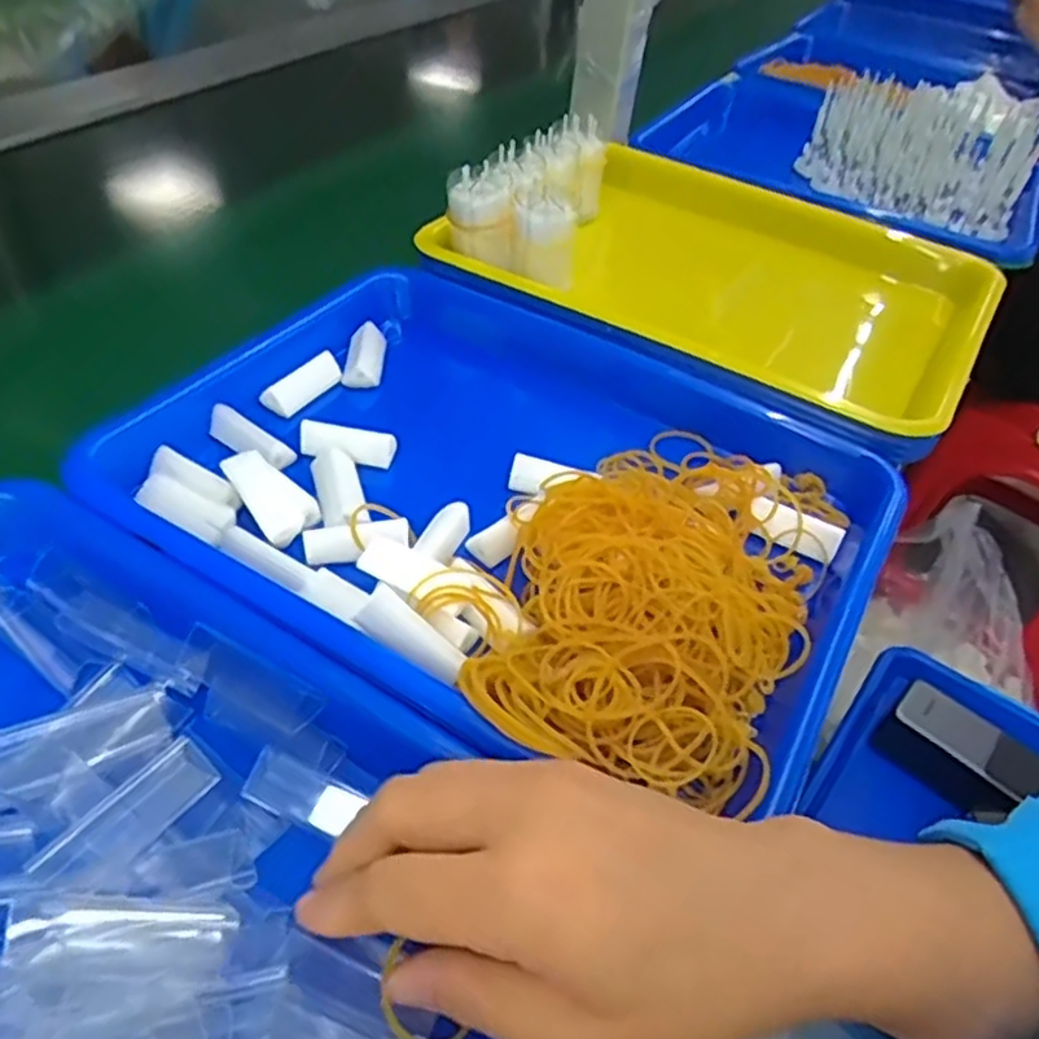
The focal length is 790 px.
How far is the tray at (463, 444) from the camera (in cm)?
38.5
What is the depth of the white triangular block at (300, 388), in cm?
43.7
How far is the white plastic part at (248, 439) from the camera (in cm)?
40.2
